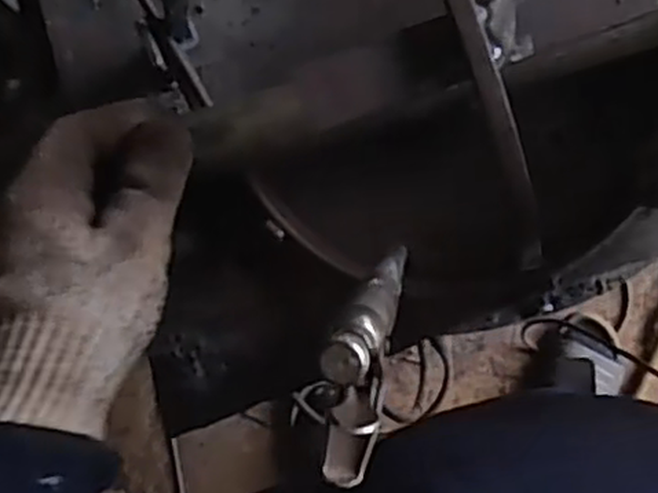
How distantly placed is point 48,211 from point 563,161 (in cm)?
23.6

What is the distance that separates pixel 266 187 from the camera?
0.42 m

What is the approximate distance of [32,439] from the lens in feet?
1.02

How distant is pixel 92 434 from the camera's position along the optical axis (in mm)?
332

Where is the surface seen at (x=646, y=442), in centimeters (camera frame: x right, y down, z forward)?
(10.7, 6.6, 28.1)

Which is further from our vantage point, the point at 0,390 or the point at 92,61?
the point at 92,61

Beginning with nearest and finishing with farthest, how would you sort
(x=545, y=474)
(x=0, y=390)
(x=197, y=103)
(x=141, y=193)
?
(x=545, y=474)
(x=0, y=390)
(x=141, y=193)
(x=197, y=103)

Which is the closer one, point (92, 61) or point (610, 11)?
point (610, 11)

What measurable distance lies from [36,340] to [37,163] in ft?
0.27

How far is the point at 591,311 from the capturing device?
1204 mm

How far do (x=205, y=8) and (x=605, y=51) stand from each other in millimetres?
199

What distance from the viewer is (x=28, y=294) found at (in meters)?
0.33

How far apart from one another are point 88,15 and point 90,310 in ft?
0.61

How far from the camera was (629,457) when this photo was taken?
0.886 feet

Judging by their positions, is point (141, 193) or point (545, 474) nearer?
point (545, 474)

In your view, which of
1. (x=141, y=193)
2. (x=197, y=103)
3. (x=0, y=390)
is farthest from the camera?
(x=197, y=103)

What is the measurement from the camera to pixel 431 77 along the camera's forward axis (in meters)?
0.33

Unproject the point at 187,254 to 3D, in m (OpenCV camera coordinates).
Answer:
(-0.068, 0.004, 0.427)

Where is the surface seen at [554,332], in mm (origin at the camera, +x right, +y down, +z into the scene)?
(316, 120, 1181)

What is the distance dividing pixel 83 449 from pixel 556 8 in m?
0.24

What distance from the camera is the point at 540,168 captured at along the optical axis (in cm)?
41.9

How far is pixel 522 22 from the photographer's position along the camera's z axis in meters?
0.33

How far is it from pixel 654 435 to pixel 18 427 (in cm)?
22.3
